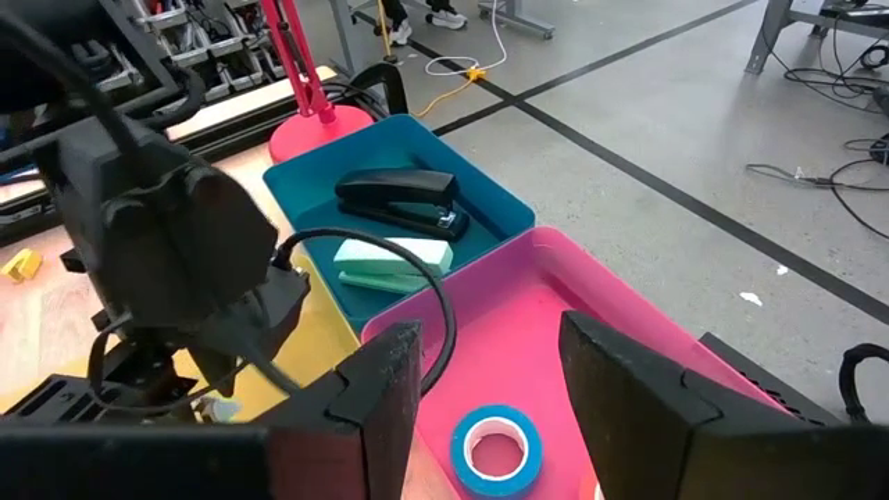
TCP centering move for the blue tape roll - Right 0.9 inches, then down 6.4 inches
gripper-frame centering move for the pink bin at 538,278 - Right 2.9 inches, then down 4.4 inches
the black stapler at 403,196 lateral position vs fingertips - Left 2.2 inches
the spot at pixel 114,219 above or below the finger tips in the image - Above
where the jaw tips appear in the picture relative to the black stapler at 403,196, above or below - Below
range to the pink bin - 16.4 inches
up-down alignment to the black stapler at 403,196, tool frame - Down 2.0 inches
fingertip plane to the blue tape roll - 6.2 inches
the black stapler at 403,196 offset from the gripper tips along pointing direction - 14.1 inches
